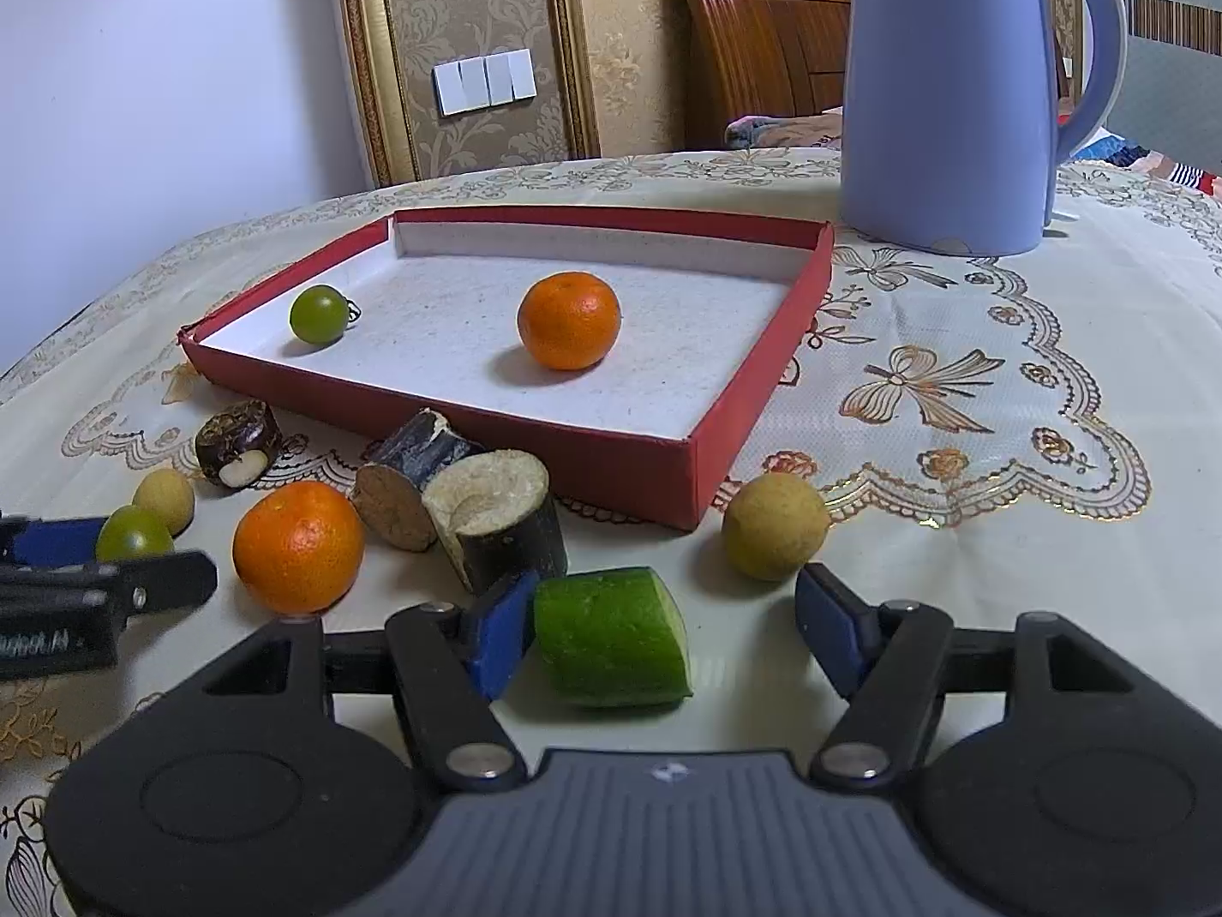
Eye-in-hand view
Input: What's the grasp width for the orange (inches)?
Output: 1.7in
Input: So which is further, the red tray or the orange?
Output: The orange
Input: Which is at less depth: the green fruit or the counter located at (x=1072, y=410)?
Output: The counter
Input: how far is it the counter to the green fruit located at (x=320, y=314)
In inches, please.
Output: 14.4in
